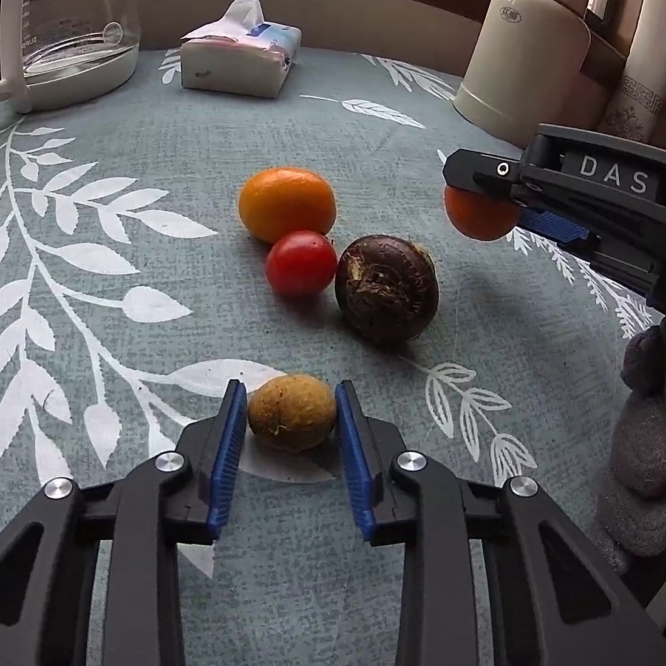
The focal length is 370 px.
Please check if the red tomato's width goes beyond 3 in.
Nope
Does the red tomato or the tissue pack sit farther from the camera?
The tissue pack
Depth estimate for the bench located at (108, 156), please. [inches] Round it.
8 in
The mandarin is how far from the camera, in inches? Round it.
6 in
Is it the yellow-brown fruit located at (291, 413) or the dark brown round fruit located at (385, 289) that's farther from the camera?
The dark brown round fruit
